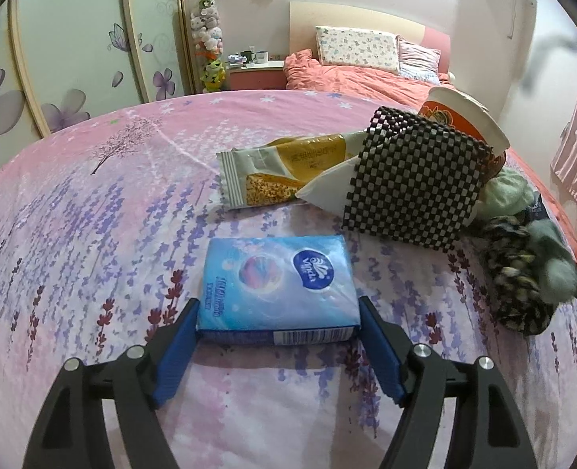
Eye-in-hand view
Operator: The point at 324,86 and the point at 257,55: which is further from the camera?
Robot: The point at 257,55
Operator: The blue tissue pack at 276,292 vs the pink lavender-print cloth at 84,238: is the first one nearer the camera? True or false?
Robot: True
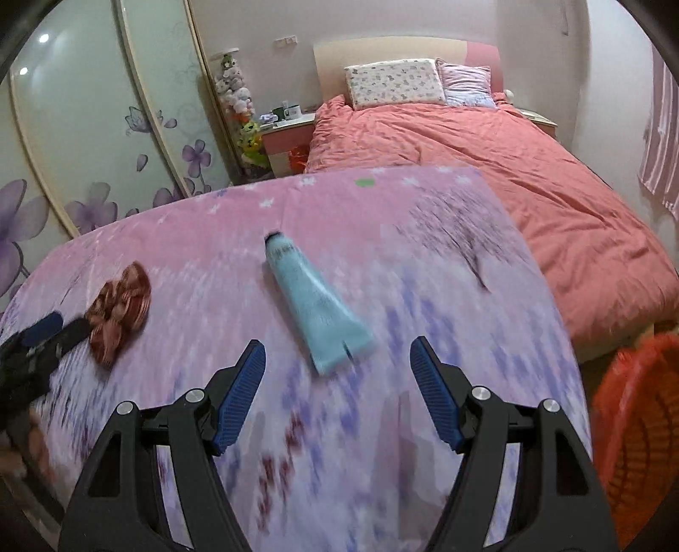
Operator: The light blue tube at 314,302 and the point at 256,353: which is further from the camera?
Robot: The light blue tube at 314,302
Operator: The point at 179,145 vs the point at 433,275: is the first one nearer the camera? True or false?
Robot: False
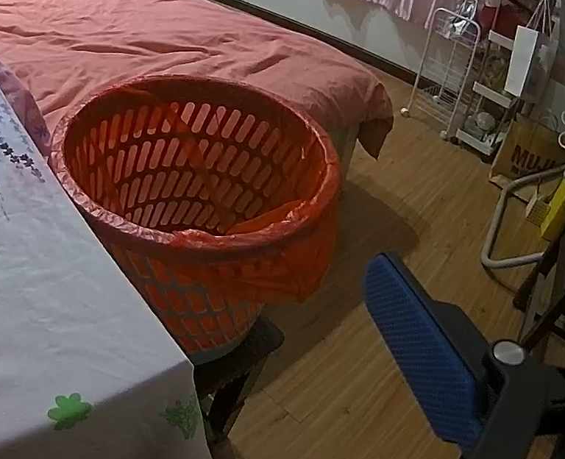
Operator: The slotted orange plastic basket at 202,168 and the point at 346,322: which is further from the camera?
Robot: The point at 346,322
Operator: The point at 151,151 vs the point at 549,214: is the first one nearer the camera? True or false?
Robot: True
